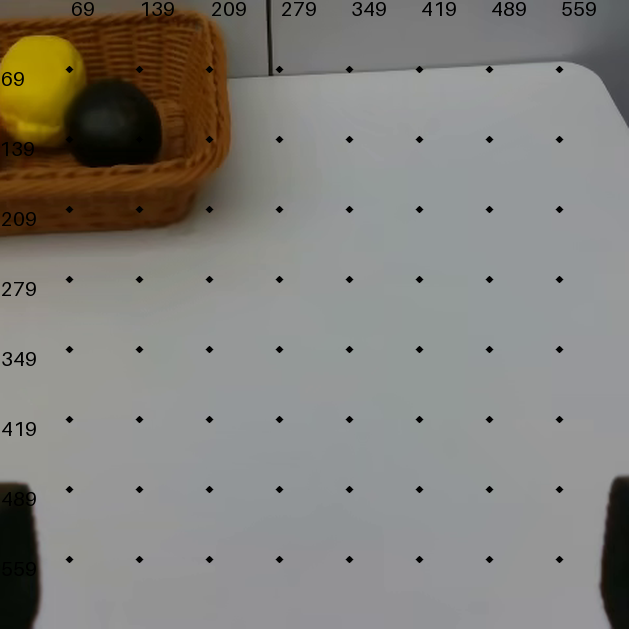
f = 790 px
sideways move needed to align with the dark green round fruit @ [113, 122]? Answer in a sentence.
To line the gripper up with the dark green round fruit @ [113, 122], it needs to move 12.3 cm left.
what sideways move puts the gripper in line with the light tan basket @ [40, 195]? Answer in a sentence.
Centering the tool tip on the light tan basket @ [40, 195] calls for a sideways translation of 15.6 cm left.
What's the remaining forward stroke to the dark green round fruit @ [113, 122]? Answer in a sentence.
Ignoring sideways offset, the dark green round fruit @ [113, 122] is ahead of the fingertips along the gripper's axis by 42.3 cm.
